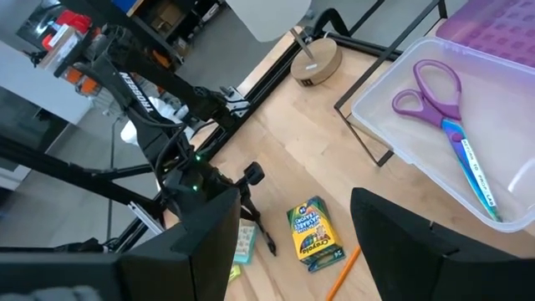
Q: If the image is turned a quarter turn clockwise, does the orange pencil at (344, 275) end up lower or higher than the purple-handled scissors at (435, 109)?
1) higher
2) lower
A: 1
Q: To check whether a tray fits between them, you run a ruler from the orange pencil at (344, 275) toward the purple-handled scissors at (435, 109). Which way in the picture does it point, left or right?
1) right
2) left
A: 1
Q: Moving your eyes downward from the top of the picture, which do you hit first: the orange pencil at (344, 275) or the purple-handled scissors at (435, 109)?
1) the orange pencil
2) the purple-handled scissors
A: 2
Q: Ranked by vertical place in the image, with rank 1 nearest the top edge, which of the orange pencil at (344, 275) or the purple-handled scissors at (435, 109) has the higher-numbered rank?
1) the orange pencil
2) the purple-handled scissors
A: 1
